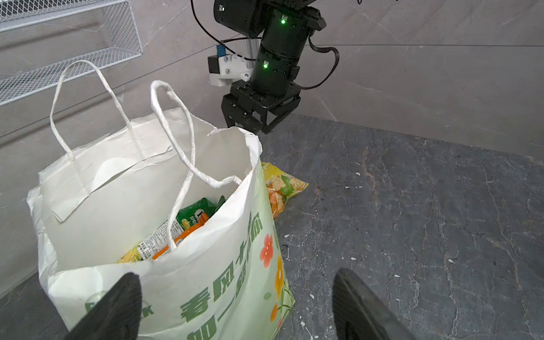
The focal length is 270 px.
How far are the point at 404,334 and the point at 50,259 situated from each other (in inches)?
7.28

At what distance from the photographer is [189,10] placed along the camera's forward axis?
2.052 feet

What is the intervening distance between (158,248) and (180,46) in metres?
0.481

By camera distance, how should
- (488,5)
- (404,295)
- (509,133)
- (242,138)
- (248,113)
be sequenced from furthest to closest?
(509,133), (488,5), (404,295), (248,113), (242,138)

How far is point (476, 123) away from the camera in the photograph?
65.7 centimetres

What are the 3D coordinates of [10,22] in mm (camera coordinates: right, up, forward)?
(-364, 190, 317)

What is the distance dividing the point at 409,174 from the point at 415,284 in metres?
0.227

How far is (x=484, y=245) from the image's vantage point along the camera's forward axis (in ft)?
1.466

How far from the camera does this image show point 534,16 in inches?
20.35

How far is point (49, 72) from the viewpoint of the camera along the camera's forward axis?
0.396m

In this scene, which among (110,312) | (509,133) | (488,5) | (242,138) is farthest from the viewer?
(509,133)

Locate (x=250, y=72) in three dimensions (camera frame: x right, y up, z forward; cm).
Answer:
(-3.4, 13.8, 39.7)

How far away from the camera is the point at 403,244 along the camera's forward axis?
458 millimetres

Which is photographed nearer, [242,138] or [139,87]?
[242,138]

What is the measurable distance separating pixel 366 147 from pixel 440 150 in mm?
141

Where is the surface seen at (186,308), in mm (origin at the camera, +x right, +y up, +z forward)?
(-54, -79, 174)

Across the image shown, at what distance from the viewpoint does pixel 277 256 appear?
0.306 meters

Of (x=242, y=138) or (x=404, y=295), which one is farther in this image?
(x=404, y=295)

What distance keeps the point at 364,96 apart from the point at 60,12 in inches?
27.19

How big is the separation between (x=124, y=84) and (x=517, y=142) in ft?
2.735

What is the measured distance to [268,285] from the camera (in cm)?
28.5

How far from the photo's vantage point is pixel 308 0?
30.4 centimetres
